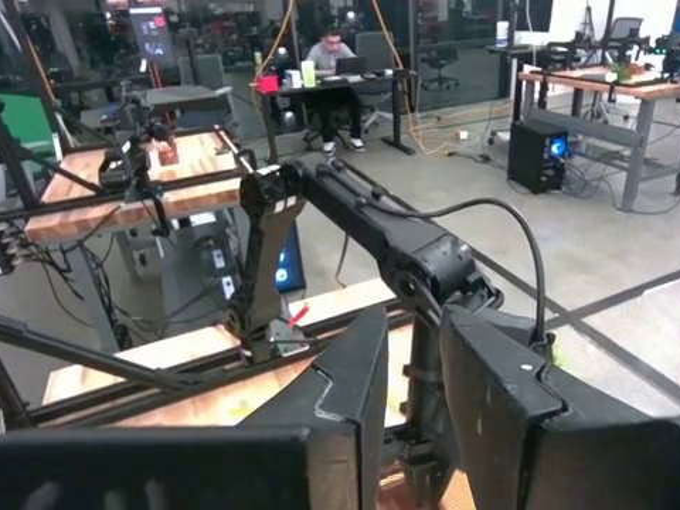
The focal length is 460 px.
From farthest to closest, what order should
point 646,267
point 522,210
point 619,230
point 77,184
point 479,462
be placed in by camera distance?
point 522,210
point 619,230
point 646,267
point 77,184
point 479,462

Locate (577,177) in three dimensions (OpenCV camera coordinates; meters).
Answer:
(1.874, -0.610, 3.481)

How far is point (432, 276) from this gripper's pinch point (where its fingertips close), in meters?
0.300

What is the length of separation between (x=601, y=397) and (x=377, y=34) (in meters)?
5.023

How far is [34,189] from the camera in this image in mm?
1674

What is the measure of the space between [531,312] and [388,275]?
2.037m

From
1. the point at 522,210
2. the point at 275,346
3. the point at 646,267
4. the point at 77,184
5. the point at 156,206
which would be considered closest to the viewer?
the point at 275,346

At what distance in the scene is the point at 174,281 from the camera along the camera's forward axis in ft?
7.871

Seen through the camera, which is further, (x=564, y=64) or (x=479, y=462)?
(x=564, y=64)

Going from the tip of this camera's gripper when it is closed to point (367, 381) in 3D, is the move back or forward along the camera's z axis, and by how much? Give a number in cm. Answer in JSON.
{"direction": "back", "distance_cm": 3.9}

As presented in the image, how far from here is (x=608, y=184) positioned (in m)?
3.419

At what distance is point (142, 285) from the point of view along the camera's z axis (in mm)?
2591

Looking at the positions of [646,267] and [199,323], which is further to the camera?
[646,267]

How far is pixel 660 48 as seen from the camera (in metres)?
2.870

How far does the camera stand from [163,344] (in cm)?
91.4

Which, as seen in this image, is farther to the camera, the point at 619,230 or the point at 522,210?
the point at 522,210

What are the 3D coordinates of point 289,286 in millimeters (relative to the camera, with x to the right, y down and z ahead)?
(-261, 168, 2483)

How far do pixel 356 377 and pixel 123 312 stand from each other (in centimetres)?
202.7

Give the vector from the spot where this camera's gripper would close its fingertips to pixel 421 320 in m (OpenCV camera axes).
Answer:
(0.058, 0.045, 0.326)

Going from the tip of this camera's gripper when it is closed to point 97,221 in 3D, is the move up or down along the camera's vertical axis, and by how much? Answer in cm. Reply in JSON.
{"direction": "up", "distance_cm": 12.8}

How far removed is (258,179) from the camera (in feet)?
1.786

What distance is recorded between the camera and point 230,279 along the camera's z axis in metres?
2.315

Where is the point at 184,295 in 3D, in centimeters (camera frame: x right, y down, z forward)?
(-73.1, 19.1, 226.1)

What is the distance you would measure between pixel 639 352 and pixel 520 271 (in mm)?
788

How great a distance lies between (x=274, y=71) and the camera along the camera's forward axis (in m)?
4.246

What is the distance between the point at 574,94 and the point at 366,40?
2.093 metres

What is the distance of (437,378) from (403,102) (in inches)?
200.57
